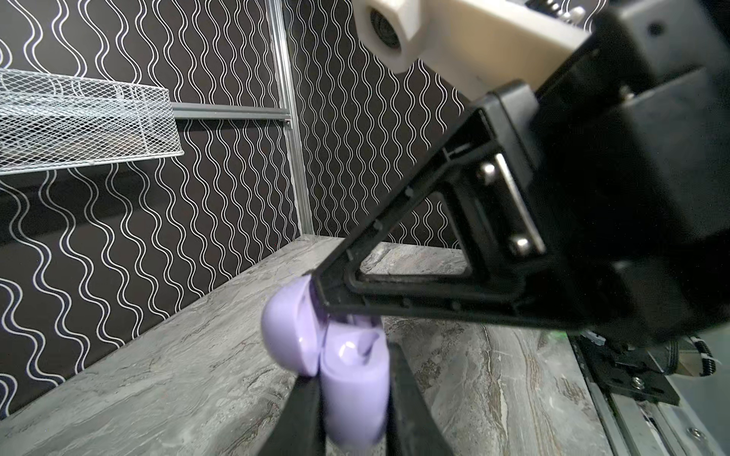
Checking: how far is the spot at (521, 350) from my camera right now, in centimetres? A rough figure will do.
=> The camera is 38 cm from the spot at (521, 350).
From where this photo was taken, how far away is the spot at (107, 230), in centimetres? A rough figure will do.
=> Close to 48 cm.
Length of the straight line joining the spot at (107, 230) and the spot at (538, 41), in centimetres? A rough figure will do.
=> Around 67 cm, point to point.
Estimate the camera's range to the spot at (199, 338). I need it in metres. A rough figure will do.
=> It's 0.46 m away.
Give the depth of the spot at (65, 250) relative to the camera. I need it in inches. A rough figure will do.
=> It's 17 in away.
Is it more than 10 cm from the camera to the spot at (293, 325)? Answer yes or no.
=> No.
